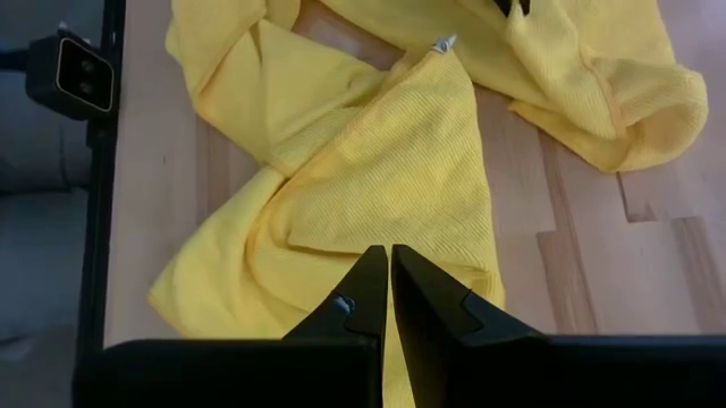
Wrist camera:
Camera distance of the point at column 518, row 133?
0.253 m

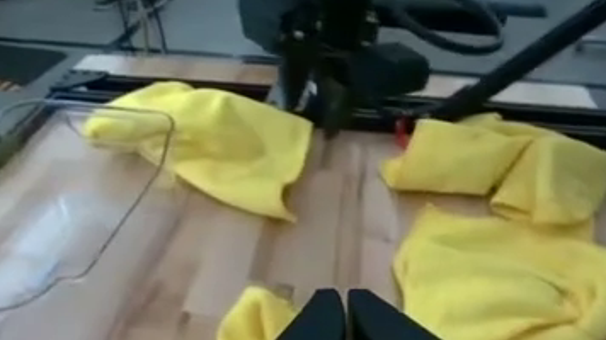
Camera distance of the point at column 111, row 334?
0.427 m

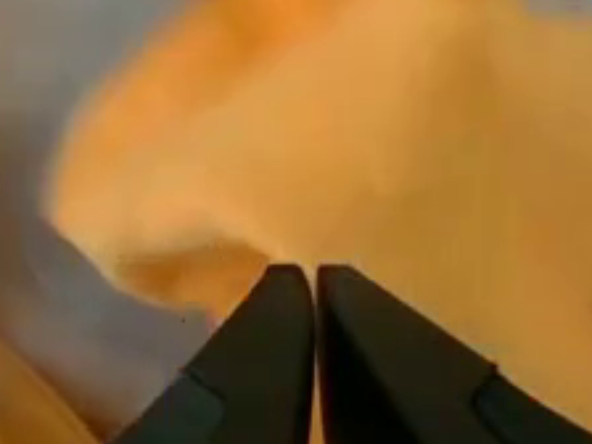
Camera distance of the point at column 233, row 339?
0.083 m

